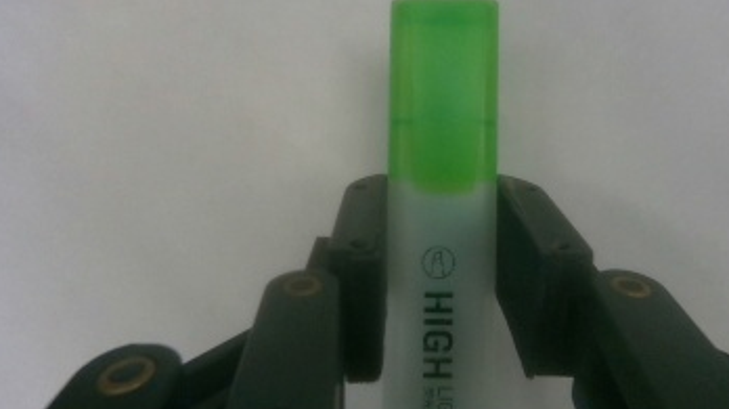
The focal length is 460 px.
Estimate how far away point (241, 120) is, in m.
0.137
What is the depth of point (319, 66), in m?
0.137
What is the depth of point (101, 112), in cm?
14.1
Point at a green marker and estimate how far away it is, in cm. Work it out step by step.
Pixel: (445, 28)
Opposite edges: (387, 213), (494, 216)
Size in the image = √((494 - 387)² + (216 - 213)²) = 107 px
Actual size ≈ 1.9 cm
Depth = focal length · actual size / size in the image = 460 · 1.9 / 107 = 8.2 cm
